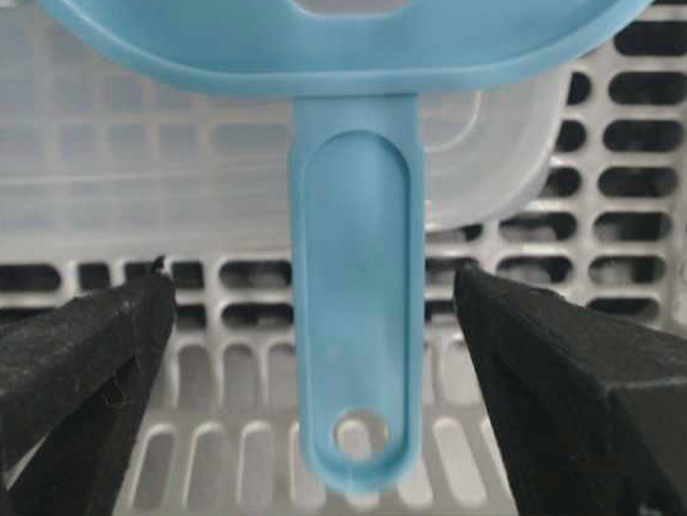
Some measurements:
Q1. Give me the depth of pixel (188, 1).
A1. Around 5.2 inches

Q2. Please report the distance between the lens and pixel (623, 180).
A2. Around 9.1 inches

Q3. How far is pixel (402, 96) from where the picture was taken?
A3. Around 5.3 inches

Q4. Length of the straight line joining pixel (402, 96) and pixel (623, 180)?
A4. Around 4.8 inches

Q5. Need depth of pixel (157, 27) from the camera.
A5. Around 5.3 inches

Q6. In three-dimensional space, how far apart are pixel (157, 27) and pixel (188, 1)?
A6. Around 0.3 inches

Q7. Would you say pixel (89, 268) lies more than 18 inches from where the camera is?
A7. No

